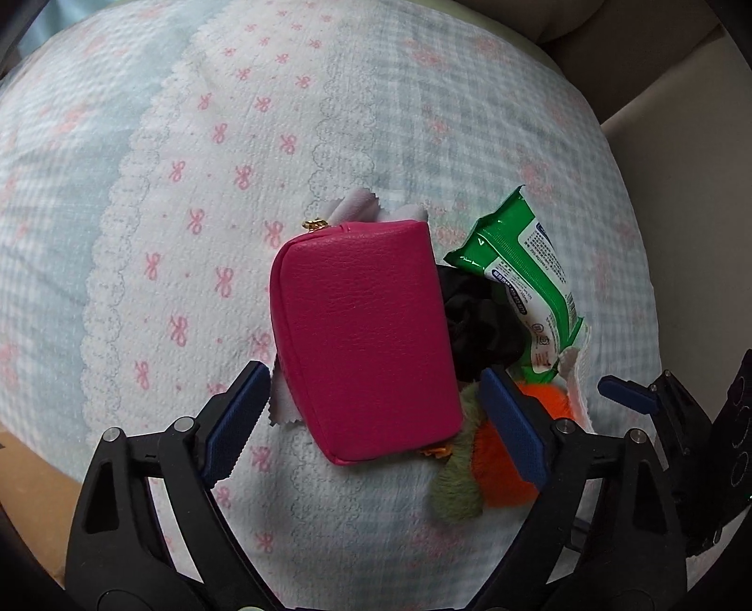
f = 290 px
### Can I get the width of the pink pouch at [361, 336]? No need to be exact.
7 cm.

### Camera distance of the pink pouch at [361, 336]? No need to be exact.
10 cm.

